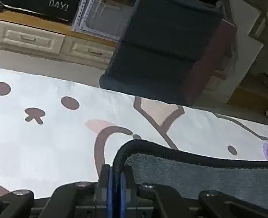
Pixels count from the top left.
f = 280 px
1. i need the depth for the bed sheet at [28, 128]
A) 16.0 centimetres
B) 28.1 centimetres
B)
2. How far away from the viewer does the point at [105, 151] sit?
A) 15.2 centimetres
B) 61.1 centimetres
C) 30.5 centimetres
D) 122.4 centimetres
C)
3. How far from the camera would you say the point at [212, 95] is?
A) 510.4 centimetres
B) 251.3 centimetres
B)
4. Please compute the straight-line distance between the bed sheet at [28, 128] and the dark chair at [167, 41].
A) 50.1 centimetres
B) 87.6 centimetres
B)
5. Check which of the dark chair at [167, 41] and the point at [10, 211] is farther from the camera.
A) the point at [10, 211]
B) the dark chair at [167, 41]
B)
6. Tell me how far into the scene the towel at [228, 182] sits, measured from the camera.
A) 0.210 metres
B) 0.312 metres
A)
